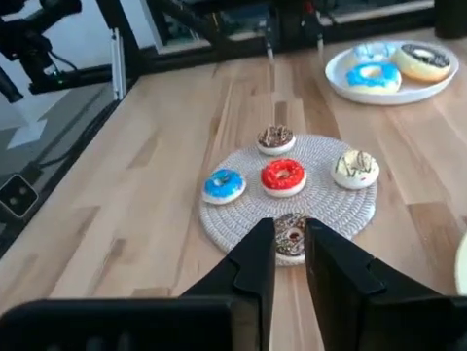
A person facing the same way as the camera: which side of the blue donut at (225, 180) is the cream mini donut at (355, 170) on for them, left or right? Right.
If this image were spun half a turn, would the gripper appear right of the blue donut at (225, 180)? No.
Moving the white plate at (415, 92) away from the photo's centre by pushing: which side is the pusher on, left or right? Left.
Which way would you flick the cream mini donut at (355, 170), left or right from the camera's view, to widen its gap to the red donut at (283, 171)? Right.
